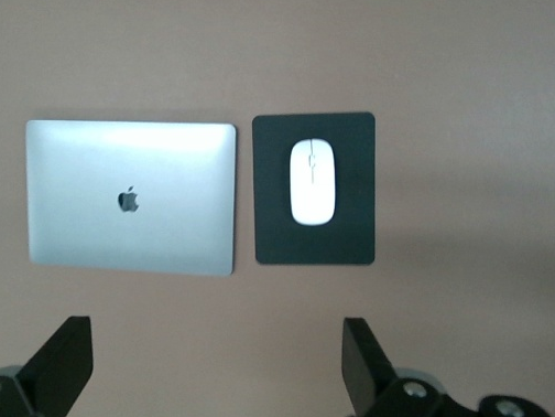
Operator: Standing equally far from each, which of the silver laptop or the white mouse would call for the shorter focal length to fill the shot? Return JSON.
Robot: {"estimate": "the silver laptop"}
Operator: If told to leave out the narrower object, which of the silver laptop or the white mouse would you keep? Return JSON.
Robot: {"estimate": "the silver laptop"}
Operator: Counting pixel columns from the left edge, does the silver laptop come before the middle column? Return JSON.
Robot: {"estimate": "yes"}
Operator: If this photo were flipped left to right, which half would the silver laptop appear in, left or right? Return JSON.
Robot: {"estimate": "right"}
